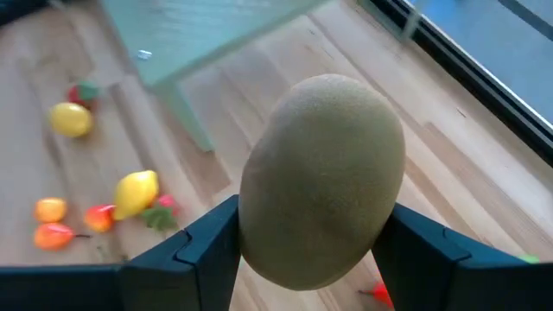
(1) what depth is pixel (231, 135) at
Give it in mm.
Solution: Approximately 363 mm.
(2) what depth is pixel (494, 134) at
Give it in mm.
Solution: Approximately 340 mm.
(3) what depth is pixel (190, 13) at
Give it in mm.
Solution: Approximately 239 mm.
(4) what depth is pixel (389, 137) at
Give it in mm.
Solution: Approximately 77 mm.
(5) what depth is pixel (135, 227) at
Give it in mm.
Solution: Approximately 329 mm.
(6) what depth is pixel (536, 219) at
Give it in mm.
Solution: Approximately 303 mm.
